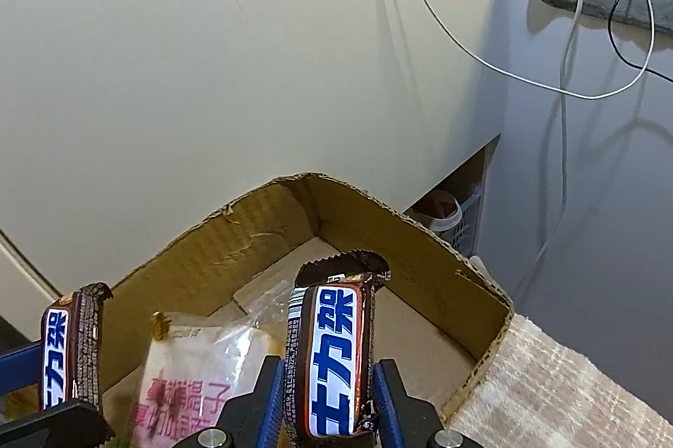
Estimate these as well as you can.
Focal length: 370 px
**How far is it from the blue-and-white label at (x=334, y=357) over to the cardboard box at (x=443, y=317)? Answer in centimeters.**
around 11.0cm

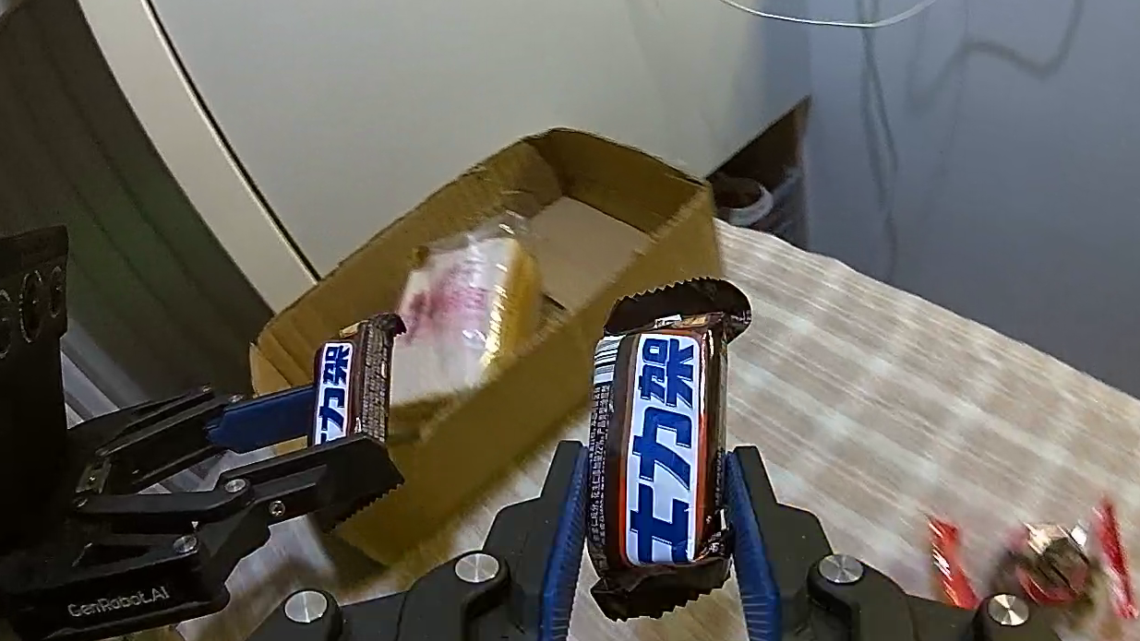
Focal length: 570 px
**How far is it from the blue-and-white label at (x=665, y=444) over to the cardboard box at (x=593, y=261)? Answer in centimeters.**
around 26.0cm

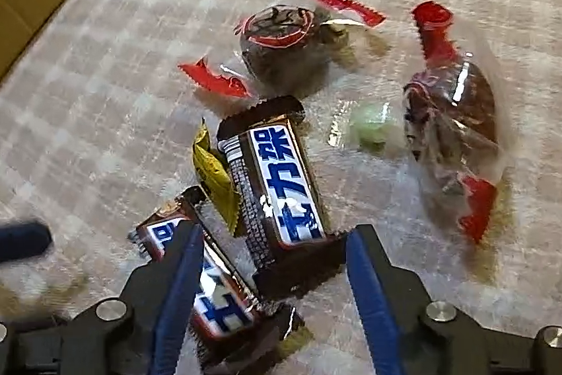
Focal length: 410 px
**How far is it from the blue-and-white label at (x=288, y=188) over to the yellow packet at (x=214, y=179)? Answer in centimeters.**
around 3.0cm

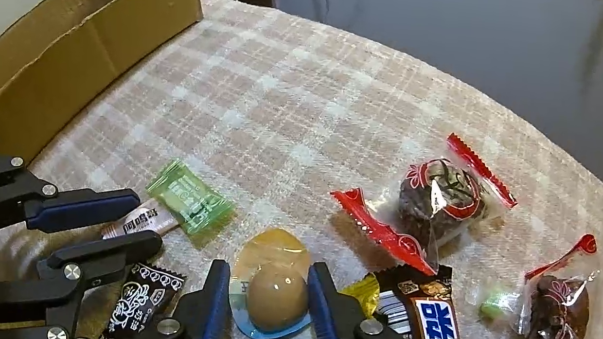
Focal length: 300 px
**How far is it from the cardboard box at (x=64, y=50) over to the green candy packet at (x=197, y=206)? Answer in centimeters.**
around 14.0cm

